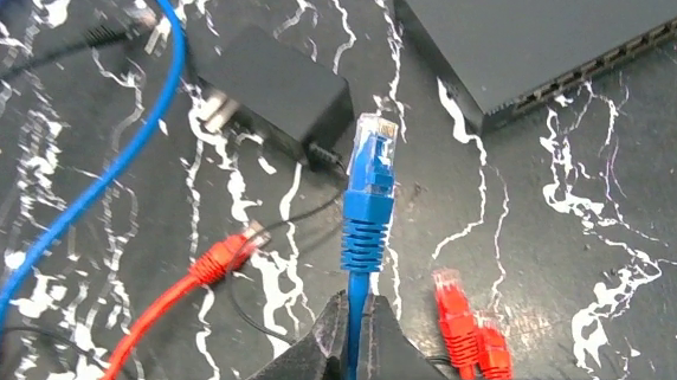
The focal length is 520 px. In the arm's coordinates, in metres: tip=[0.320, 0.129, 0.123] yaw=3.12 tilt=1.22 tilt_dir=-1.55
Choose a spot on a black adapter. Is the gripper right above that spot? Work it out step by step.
Black adapter: pixel (277, 94)
Where the gripper would land: (389, 356)
Offset right in the picture ≈ -0.053 m
Offset up in the picture ≈ 0.129 m
Picture right, in the arm's axes = (cos(yaw), sin(yaw)) = (cos(3.12), sin(3.12)) = (-1.000, 0.022)
Picture up, in the arm's axes = (-sin(yaw), cos(yaw)) = (-0.022, -1.000)
Move = offset right × picture right + offset up × picture up = -0.053 × (-1.000, 0.022) + 0.129 × (-0.022, -1.000) = (0.050, -0.130) m
New position = tip + move = (0.320, 0.129) + (0.050, -0.130) = (0.370, -0.001) m
Length of the move = √(0.050² + (-0.130)²) = 0.139 m
Lined up (within 0.02 m)? 0.139 ≥ 0.02, so no
